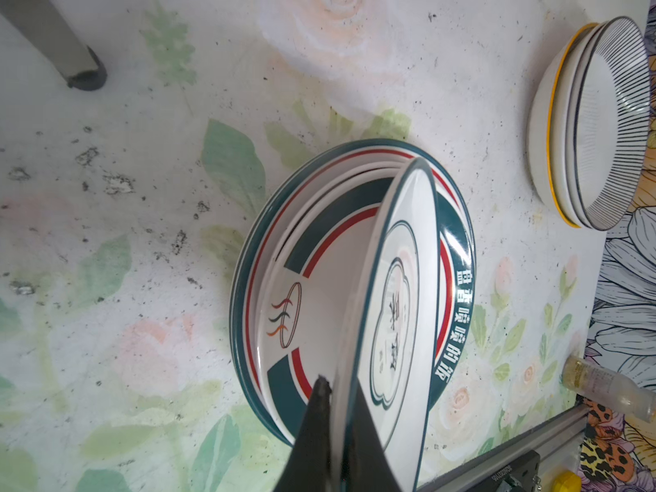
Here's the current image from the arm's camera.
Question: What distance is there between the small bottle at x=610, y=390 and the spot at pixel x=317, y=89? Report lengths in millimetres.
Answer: About 543 millimetres

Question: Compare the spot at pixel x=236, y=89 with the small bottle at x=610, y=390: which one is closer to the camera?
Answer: The spot at pixel x=236, y=89

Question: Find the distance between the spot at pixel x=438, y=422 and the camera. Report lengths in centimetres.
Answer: About 29.0 centimetres

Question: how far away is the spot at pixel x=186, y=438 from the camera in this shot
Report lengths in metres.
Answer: About 0.169 metres

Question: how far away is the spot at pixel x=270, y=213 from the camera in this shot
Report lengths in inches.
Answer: About 5.6 inches

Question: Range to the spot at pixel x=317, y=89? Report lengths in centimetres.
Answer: About 17.7 centimetres

